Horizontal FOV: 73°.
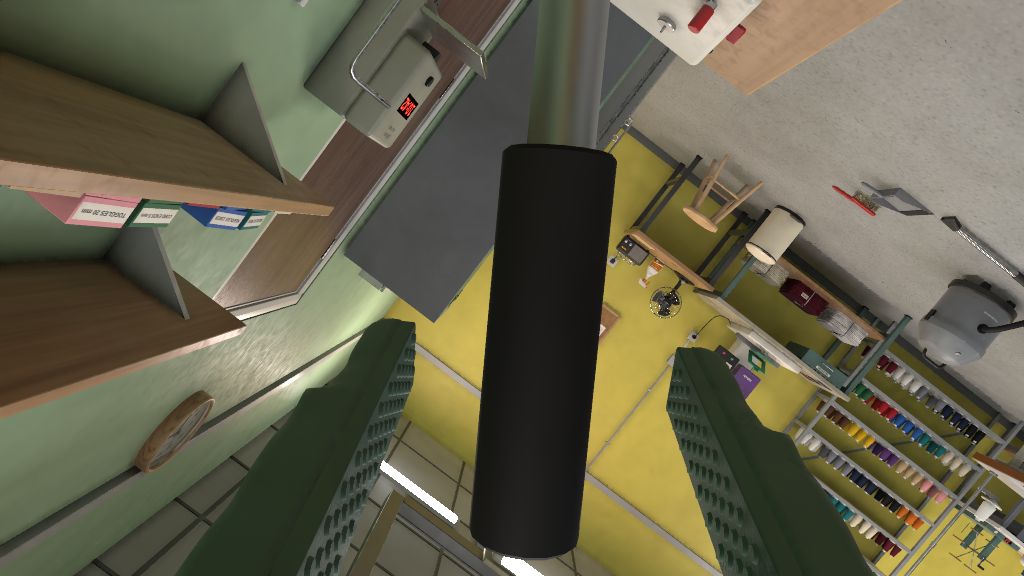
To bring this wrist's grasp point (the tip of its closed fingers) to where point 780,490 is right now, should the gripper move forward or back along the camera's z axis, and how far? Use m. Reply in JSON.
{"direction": "back", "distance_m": 0.058}

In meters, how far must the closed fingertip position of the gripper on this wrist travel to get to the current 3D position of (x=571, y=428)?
0.02

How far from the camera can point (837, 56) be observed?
8.853 feet

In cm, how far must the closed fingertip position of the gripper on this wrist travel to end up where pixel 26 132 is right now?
54.8

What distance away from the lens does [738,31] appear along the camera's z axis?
3.150 feet

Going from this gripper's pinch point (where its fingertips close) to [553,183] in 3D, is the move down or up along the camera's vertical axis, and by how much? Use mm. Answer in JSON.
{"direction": "up", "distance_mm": 44}

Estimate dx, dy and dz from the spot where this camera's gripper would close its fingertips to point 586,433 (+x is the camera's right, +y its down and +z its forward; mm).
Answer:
(12, 19, 12)

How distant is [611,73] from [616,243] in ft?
11.08

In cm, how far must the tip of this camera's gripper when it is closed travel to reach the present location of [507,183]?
4.6

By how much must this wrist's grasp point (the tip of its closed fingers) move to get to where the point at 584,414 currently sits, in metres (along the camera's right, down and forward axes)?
(0.011, 0.014, 0.009)

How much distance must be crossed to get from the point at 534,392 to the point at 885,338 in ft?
19.34

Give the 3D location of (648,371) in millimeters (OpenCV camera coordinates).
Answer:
(1200, 734, 6040)

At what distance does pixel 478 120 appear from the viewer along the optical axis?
8.767 ft

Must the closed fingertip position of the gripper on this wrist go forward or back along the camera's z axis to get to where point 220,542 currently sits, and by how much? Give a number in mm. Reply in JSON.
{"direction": "back", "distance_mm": 79}

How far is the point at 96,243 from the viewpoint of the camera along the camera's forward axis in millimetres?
1090

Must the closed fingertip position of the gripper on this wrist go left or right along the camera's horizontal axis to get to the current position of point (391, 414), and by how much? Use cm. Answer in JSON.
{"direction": "left", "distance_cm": 3.2}

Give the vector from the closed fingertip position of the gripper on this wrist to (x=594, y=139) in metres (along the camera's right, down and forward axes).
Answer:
(0.014, -0.057, 0.010)

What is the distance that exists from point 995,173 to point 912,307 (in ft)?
8.56

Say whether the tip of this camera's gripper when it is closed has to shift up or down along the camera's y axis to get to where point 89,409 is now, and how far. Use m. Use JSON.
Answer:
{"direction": "down", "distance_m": 0.251}

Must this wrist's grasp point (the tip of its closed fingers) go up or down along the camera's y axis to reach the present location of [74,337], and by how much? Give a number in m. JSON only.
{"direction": "down", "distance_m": 0.044}
